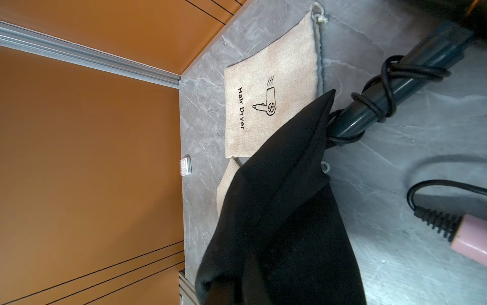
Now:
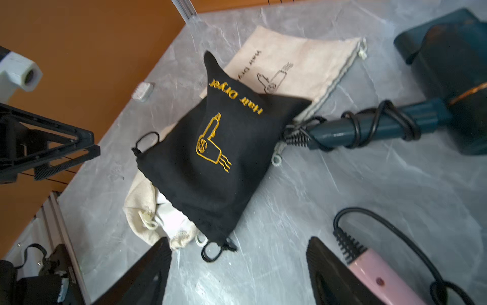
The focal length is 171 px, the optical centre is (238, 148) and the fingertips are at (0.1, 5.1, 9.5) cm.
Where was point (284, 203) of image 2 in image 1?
[350, 203]
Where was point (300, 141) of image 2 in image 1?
[328, 145]
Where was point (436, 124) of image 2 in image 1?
[457, 49]
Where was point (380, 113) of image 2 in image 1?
[387, 79]
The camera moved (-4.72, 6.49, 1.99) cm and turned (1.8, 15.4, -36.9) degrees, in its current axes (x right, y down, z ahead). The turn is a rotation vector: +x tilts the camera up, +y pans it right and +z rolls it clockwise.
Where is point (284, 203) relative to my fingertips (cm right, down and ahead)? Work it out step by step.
Match in image 1: (350, 203)
Lens distortion: small
Without the rotation = (350, 203) rotated by (-1.8, -15.4, 36.9) degrees = (247, 242)
Disparity in y = 242 - 203 = 39 px
Pixels from centre = 242 - 148 = 94 px
Depth = (focal length * move down - pixels from centre * move ahead) / disparity = (171 * 6.49 - 94 * 1.99) / 39 = (1109.79 - 187.06) / 39 = 922.73 / 39 = 23.7 cm
Right of the camera: about 6.4 cm
Down from the camera: about 7.0 cm
From the fingertips = (right, down, depth) - fingertips = (6.4, 7.0, 23.7) - (0.1, 5.1, 9.5) = (6.3, 1.9, 14.2) cm
Between the fingers? no
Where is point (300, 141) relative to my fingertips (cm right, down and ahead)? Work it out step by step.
Match in image 1: (328, 145)
Lens distortion: small
Without the rotation = (328, 145) rotated by (-1.8, -15.4, 36.9) degrees = (263, 187)
Disparity in y = 187 - 141 = 46 px
Pixels from centre = 187 - 148 = 39 px
Depth = (focal length * move down - pixels from centre * move ahead) / disparity = (171 * 6.49 - 39 * 1.99) / 46 = (1109.79 - 77.61) / 46 = 1032.18 / 46 = 22.4 cm
Right of the camera = (x - centre x) * depth / focal length = (300 - 238) * 22.4 / 171 = 8.1 cm
Down from the camera = (y - centre y) * depth / focal length = (141 - 148) * 22.4 / 171 = -0.9 cm
From the fingertips = (right, down, depth) - fingertips = (8.1, -0.9, 22.4) - (0.1, 5.1, 9.5) = (8.0, -6.0, 12.9) cm
Between the fingers? no
